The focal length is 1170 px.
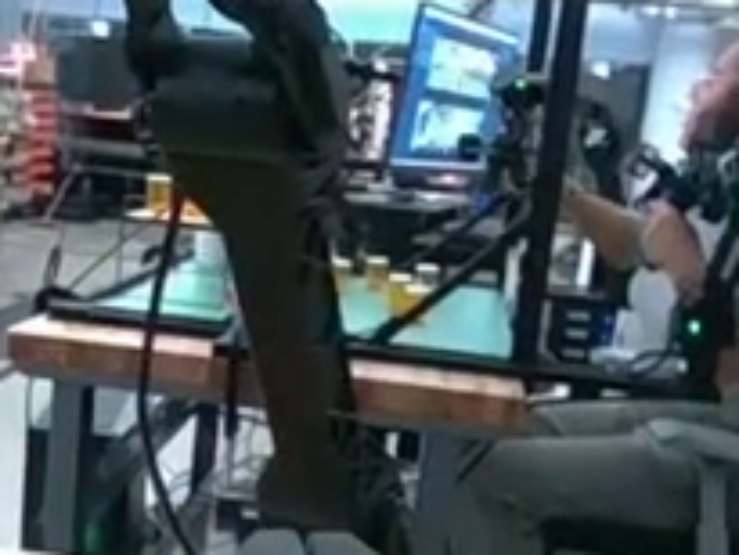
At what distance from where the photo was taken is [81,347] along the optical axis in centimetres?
170.6

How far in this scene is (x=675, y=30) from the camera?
4.945 meters

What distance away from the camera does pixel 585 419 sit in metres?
1.878

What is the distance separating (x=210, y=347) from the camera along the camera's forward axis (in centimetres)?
173.0
